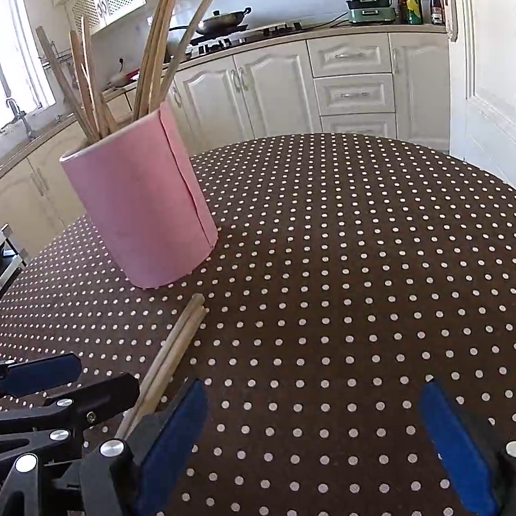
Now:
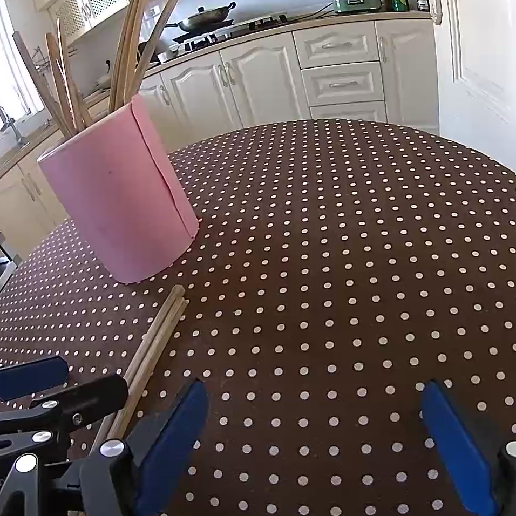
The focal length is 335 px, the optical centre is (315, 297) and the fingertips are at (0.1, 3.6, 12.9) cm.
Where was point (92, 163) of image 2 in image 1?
[117, 168]
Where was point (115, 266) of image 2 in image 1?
[133, 271]
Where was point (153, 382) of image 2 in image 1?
[171, 388]
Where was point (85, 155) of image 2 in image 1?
[111, 160]
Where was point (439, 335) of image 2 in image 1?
[452, 353]
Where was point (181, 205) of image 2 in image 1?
[202, 215]
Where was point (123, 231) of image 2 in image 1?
[144, 237]
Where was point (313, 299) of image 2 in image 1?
[334, 315]
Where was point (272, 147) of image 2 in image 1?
[290, 159]
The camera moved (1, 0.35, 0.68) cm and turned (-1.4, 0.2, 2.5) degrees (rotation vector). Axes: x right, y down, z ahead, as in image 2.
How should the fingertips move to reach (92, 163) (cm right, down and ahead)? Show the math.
In image 1: (117, 168)
Lens distortion: too large to triangulate
Estimated depth ≈ 14.4 cm
Right of the camera ≈ -12.3 cm
Down from the camera ≈ -7.4 cm
Offset = (right, down, depth) − fingertips = (-12.3, -7.4, 14.4) − (0.1, 3.6, 12.9) = (-12.4, -11.0, 1.5) cm
Would the fingertips close on that exact spot? no
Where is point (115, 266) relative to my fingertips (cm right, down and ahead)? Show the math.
In image 1: (133, 271)
Lens distortion: too large to triangulate
Estimated depth ≈ 20.0 cm
Right of the camera ≈ -13.7 cm
Down from the camera ≈ -2.1 cm
Offset = (right, down, depth) − fingertips = (-13.7, -2.1, 20.0) − (0.1, 3.6, 12.9) = (-13.8, -5.7, 7.1) cm
Would the fingertips close on that exact spot? no
